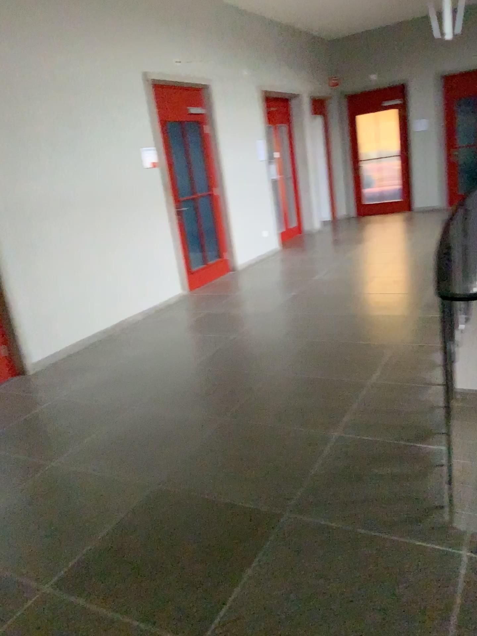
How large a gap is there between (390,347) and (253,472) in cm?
170

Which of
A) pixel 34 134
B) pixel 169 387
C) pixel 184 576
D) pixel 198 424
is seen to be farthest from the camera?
pixel 34 134

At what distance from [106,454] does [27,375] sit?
1769mm

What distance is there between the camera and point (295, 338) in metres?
4.27

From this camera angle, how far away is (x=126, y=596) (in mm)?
1869

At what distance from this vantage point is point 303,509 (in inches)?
86.7

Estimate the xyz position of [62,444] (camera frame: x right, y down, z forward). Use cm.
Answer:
(-101, 77, 305)

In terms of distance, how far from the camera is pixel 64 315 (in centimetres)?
477

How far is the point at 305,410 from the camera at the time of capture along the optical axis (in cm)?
305

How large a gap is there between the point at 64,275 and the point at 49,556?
304 centimetres

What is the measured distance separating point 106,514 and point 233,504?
22.4 inches

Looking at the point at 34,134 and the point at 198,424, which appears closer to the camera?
the point at 198,424

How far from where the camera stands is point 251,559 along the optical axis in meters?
1.96

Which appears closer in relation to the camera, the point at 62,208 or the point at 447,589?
the point at 447,589

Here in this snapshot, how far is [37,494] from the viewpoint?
2.58 metres

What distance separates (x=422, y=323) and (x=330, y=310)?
3.00 feet

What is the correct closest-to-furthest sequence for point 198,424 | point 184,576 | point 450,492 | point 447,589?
1. point 447,589
2. point 184,576
3. point 450,492
4. point 198,424

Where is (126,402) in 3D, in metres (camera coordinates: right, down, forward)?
(-0.73, 0.61, 3.51)

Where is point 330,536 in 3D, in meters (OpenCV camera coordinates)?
(0.36, 0.86, 2.02)

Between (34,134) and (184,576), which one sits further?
(34,134)

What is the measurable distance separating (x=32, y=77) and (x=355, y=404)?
3.77m

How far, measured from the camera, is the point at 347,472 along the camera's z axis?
2406mm

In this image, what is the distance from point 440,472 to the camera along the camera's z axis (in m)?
2.31
